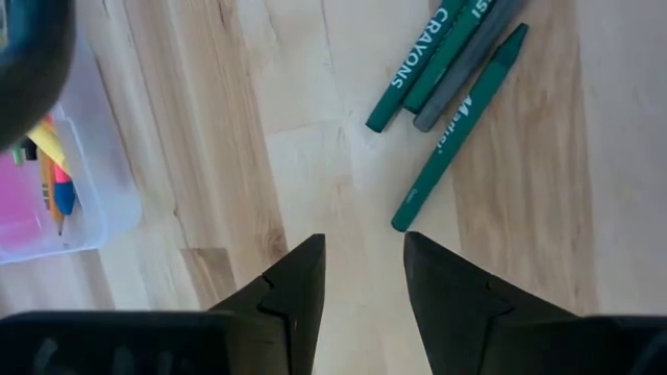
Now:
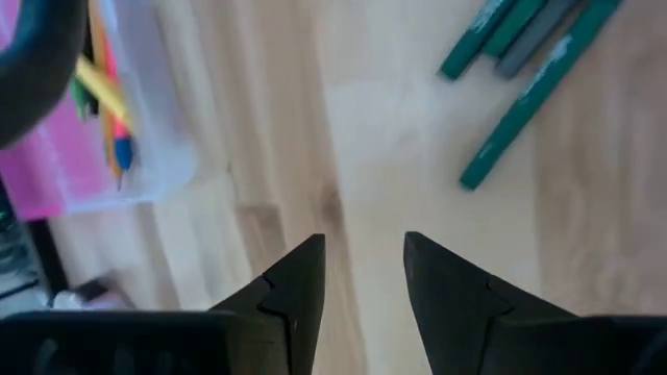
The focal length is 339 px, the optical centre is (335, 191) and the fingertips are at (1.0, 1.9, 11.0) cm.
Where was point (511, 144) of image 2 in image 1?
[434, 188]
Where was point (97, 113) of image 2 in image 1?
[35, 156]
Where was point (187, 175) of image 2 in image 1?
[132, 219]
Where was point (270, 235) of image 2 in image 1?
[219, 277]
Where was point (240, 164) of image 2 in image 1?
[186, 207]
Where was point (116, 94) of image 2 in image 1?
[53, 139]
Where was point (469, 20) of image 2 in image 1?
[391, 75]
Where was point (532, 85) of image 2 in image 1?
[445, 138]
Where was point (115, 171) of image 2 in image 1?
[55, 215]
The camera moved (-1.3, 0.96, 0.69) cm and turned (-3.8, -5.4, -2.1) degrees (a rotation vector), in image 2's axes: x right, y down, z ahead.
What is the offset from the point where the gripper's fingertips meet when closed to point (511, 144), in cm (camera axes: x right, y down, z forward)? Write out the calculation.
In image 1: (434, 188)
Lens distortion: small
With the camera's turn undone = (434, 188) rotated by (3.8, 5.4, 2.1) degrees = (471, 169)
Parallax in x = 471 - 511 = -40 px
Pixels from centre = 471 - 335 = 136 px
Depth = (focal length × move right - pixels from centre × move ahead) / parallax = (339 × (-1.3) - 136 × 0.69) / (-40) = (-440.7 - 93.84) / (-40) = -534.54 / (-40) = 13.4 cm
Right of the camera = (x - centre x) × depth / focal length = (511 - 335) × 13.4 / 339 = 7.0 cm
Down from the camera = (y - centre y) × depth / focal length = (144 - 191) × 13.4 / 339 = -1.9 cm
Offset = (right, down, depth) - fingertips = (7.0, -1.9, 13.4) - (1.0, 1.9, 11.0) = (6.0, -3.8, 2.4) cm
Between the fingers? no
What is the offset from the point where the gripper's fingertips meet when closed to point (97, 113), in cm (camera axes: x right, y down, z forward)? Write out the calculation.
In image 1: (35, 156)
Lens distortion: small
With the camera's turn undone = (35, 156) rotated by (3.8, 5.4, 2.1) degrees = (87, 127)
Parallax in y = 127 - 113 = 14 px
Pixels from centre = 127 - 191 = -64 px
Depth = (focal length × move down - pixels from centre × move ahead) / parallax = (339 × 0.96 - (-64) × 0.69) / 14 = (325.44 - (-44.16)) / 14 = 369.6 / 14 = 26.4 cm
Right of the camera ≈ -18.8 cm
Down from the camera ≈ -6.2 cm
Offset = (right, down, depth) - fingertips = (-18.8, -6.2, 26.4) - (1.0, 1.9, 11.0) = (-19.8, -8.1, 15.4) cm
Between the fingers? no
